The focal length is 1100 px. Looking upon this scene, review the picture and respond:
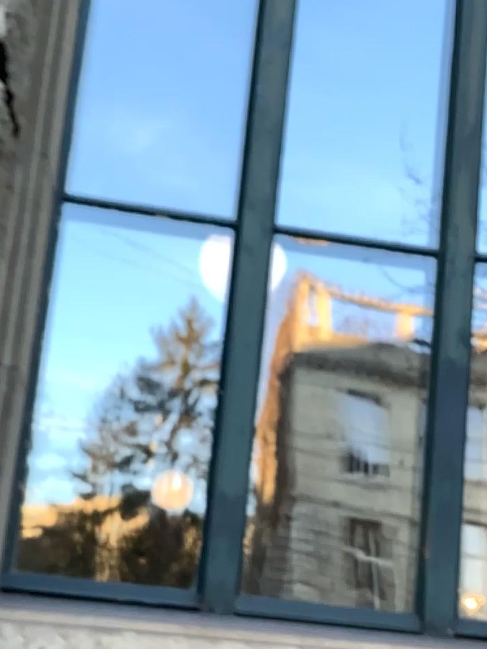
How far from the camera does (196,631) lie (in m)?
2.24

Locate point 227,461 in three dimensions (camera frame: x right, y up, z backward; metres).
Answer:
(-0.04, -0.33, -2.65)

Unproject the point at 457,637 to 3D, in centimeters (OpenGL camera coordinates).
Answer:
(47, -68, -235)

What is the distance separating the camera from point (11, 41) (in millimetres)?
2365

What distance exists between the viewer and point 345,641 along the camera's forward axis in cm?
226

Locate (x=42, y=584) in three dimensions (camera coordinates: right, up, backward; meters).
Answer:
(-0.44, -0.57, -2.40)

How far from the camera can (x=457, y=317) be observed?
285 cm

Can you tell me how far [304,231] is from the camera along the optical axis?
2.95 metres

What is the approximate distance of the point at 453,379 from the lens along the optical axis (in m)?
2.78

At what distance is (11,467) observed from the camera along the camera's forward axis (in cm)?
239

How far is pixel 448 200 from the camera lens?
115 inches

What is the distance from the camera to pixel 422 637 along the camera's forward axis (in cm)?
233
